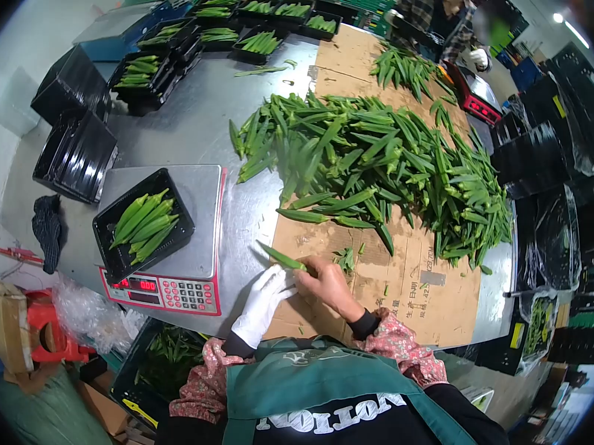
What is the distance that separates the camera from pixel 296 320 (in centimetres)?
47.2

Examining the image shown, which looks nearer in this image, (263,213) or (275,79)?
(263,213)

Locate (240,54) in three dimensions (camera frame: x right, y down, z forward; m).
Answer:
(-0.185, -0.557, 0.586)

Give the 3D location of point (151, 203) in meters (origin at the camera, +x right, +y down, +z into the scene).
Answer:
(-0.264, -0.034, 0.352)

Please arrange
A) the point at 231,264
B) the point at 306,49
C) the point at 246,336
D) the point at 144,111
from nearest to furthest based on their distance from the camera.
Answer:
1. the point at 246,336
2. the point at 231,264
3. the point at 144,111
4. the point at 306,49

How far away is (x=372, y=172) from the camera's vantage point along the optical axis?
1.680 feet

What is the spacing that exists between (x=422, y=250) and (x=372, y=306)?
210mm

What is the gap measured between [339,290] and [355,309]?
46mm

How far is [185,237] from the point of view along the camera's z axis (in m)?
0.378

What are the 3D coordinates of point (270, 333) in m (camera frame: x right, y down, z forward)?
(-0.057, 0.244, 0.459)

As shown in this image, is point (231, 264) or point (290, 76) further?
point (290, 76)

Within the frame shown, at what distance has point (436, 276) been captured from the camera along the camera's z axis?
544 millimetres

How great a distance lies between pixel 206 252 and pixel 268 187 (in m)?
0.221

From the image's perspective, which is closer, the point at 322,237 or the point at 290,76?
the point at 322,237

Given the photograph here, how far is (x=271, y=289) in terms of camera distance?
38.6cm

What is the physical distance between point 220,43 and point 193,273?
0.728m

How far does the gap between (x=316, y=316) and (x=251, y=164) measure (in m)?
0.385

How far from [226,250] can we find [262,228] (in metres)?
0.095

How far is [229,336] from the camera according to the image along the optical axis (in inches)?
14.03

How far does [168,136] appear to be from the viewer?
520 mm

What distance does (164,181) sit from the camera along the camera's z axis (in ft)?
1.229

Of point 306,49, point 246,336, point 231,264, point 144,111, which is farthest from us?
point 306,49

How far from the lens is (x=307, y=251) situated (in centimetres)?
51.0
